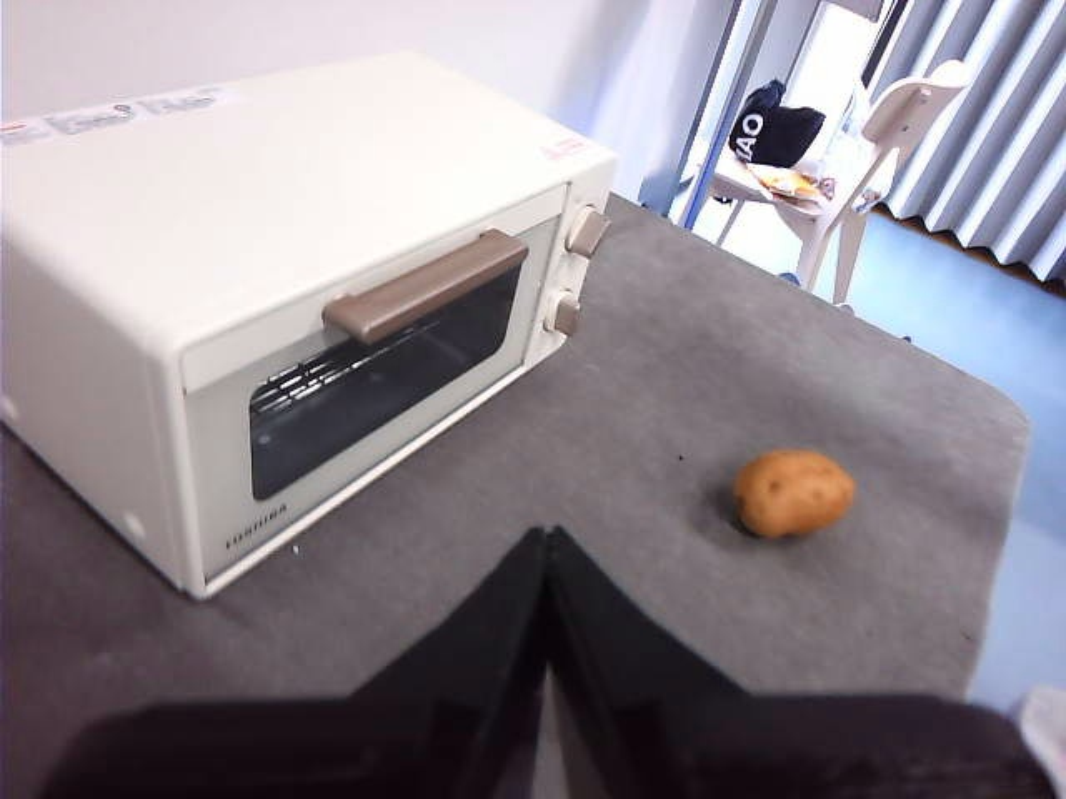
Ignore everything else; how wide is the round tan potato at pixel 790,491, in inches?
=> Best guess: 2.5 in.
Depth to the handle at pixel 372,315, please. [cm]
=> Approximately 36.4 cm.
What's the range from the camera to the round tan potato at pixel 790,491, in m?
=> The round tan potato at pixel 790,491 sits about 0.547 m away.
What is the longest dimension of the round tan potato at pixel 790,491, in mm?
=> 89 mm end to end.
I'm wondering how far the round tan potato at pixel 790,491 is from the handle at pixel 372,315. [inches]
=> Just about 13.2 in.
